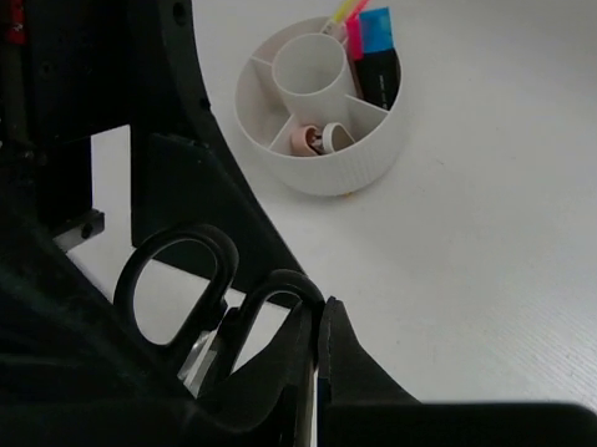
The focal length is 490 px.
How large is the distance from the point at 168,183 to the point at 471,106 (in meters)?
0.378

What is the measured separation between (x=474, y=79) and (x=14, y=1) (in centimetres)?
44.2

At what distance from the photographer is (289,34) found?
1.490 feet

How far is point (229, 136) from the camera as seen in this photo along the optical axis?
53.9 cm

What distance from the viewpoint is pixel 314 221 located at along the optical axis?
475 mm

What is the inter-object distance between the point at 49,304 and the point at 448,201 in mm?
391

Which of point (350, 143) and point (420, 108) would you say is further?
point (420, 108)

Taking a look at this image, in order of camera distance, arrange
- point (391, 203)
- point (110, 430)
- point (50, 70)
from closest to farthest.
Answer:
1. point (110, 430)
2. point (50, 70)
3. point (391, 203)

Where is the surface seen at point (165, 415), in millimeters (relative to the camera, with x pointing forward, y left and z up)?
(33, 9, -13)

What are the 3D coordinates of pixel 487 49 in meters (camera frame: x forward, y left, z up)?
(0.501, -0.196, 0.180)

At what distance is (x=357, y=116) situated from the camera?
40.9cm

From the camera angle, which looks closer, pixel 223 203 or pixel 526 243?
pixel 223 203

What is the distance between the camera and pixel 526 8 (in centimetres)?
50.8

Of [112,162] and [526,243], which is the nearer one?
[526,243]

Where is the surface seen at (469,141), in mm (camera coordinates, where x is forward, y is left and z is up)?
(466, -164, 79)

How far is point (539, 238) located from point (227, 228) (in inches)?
12.87

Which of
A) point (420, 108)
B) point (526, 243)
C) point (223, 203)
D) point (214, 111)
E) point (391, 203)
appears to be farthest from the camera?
point (214, 111)

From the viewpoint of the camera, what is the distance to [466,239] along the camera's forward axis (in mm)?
429

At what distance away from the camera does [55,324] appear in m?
0.111

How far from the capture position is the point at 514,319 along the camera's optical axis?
39.2 centimetres

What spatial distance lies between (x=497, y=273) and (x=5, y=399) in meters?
0.377

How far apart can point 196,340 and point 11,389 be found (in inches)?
1.84

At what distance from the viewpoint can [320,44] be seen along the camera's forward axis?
0.409 m
